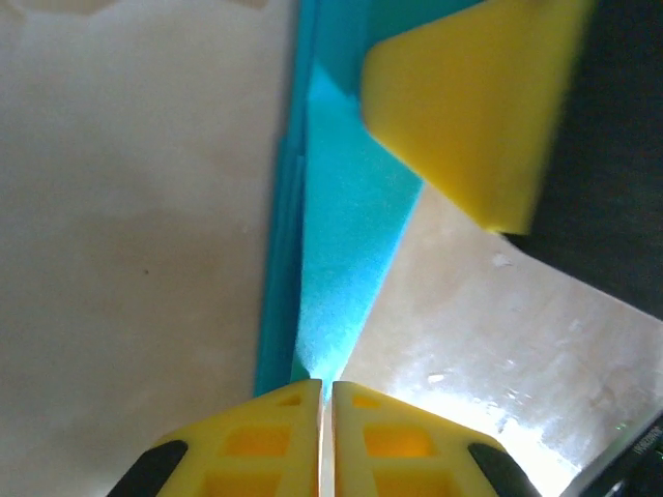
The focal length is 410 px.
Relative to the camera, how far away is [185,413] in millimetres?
87

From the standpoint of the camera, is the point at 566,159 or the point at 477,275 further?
the point at 477,275

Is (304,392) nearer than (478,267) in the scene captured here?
Yes

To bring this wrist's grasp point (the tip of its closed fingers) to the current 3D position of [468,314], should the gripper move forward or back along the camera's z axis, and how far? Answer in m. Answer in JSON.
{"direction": "forward", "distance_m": 0.041}

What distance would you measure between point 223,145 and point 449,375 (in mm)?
110

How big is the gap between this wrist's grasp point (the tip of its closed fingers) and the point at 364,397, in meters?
0.015

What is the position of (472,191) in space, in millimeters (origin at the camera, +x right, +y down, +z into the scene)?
(22, -9, 61)

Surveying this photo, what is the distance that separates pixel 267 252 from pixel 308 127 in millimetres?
26

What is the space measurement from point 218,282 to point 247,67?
40 millimetres

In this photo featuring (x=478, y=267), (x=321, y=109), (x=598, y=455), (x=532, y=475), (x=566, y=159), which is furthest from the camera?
(x=598, y=455)

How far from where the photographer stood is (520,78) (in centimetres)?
5.0

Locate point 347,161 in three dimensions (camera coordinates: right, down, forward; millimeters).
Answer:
(5, -19, 85)

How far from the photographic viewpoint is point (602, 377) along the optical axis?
0.235 metres

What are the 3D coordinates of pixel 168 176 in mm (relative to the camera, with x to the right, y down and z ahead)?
(-27, -13, 69)

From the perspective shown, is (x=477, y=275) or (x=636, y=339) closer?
(x=477, y=275)

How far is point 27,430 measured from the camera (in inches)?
2.76

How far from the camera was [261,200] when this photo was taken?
0.263 ft

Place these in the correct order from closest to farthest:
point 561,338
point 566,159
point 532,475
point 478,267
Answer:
1. point 566,159
2. point 478,267
3. point 561,338
4. point 532,475

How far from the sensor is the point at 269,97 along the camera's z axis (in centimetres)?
7.4

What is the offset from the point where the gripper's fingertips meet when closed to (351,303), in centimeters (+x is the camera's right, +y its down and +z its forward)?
(0.6, -2.2, 0.6)

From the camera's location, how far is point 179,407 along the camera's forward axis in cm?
8.6

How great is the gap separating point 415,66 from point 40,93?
55 millimetres

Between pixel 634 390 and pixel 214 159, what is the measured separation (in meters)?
0.337

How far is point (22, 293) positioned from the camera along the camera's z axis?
63mm

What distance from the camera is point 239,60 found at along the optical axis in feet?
0.227

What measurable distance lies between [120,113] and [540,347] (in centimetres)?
17.8

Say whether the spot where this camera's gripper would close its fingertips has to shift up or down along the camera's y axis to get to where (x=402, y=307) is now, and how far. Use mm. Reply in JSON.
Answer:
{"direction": "up", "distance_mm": 19}
